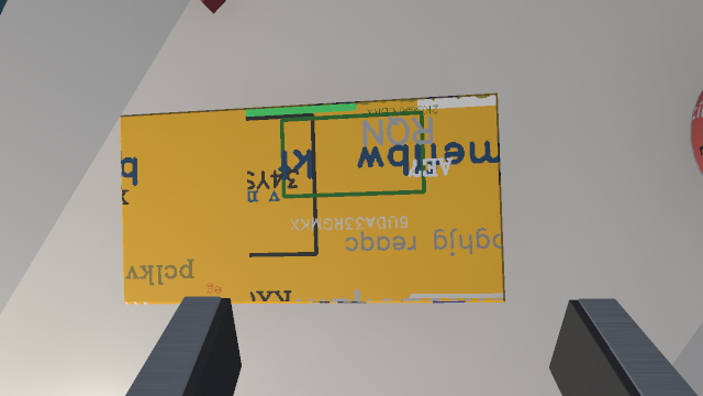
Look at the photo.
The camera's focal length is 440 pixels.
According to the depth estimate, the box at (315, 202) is 14.1cm from the camera.
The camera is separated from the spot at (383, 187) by 13.9cm.
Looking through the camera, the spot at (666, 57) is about 19.1cm away.
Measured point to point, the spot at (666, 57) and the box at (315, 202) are 16.9cm apart.
